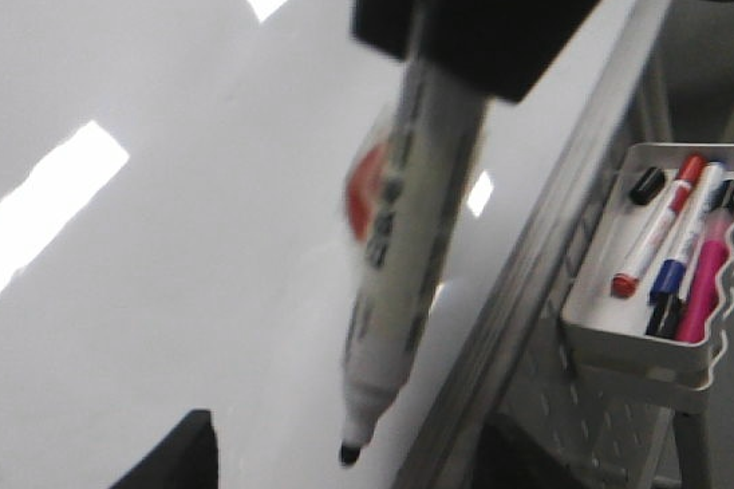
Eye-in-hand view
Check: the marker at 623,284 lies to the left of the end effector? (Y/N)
N
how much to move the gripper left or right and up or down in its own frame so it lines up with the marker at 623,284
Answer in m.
0.20 m right, then 0.10 m down
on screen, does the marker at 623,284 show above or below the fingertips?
above
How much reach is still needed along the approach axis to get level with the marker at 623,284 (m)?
0.33 m
